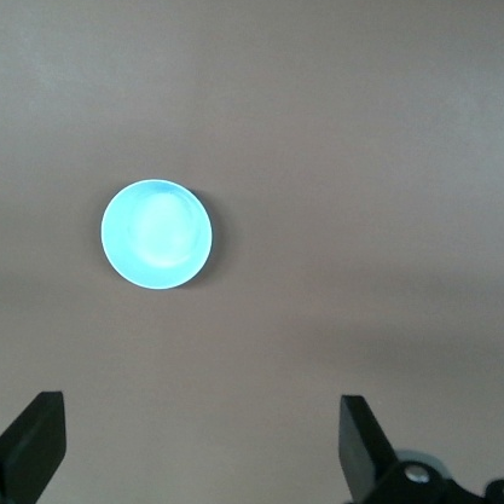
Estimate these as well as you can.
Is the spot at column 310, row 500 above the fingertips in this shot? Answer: No.
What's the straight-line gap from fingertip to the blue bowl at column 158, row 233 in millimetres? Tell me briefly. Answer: 390 mm from the fingertips.
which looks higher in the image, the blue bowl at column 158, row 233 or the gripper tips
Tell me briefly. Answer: The blue bowl at column 158, row 233 is higher in the image.
